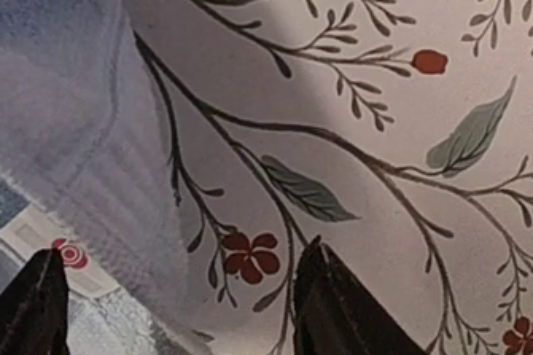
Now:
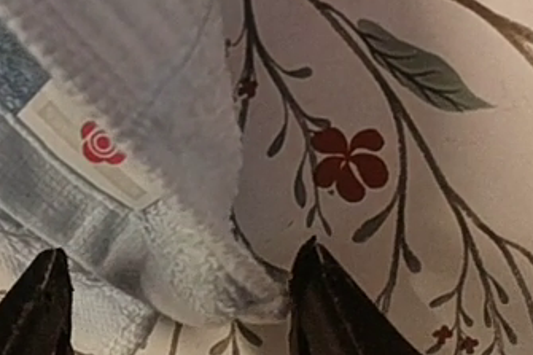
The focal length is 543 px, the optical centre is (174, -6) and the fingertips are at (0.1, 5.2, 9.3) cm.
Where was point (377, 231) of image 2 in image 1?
[271, 304]
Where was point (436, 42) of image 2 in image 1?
[320, 173]
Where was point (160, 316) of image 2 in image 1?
out of view
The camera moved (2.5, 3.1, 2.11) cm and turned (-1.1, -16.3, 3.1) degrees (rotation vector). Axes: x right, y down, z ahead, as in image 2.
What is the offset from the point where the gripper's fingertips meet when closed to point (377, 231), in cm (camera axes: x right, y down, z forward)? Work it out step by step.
In image 1: (271, 304)
Lens distortion: large, but it mostly cancels out here
Without the rotation = (271, 304) rotated by (1.1, 16.3, -3.1) degrees = (460, 311)
Shift in x = 460 - 377 = 83 px
Pixels from centre = 460 - 174 = 286 px
Depth = (focal length · move right - pixels from centre · move ahead) / shift = (543 · 2.5 - 286 · 2.11) / 83 = (1357.5 - 603.46) / 83 = 754.04 / 83 = 9.1 cm
Right of the camera ≈ 3.8 cm
Down from the camera ≈ 4.5 cm
Offset = (right, down, depth) - fingertips = (3.8, 4.5, 9.1) - (0.1, 5.2, 9.3) = (3.7, -0.7, -0.2) cm
If I closed now, would that point be between the fingertips? maybe
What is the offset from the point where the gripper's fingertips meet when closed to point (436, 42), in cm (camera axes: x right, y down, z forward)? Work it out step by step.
In image 1: (320, 173)
Lens distortion: too large to triangulate
Depth by eye ≈ 9.3 cm
Right of the camera ≈ 4.9 cm
Down from the camera ≈ 0.9 cm
Offset = (right, down, depth) - fingertips = (4.9, 0.9, 9.3) - (0.1, 5.2, 9.3) = (4.8, -4.3, 0.0) cm
If I closed now, would that point be between the fingertips? no
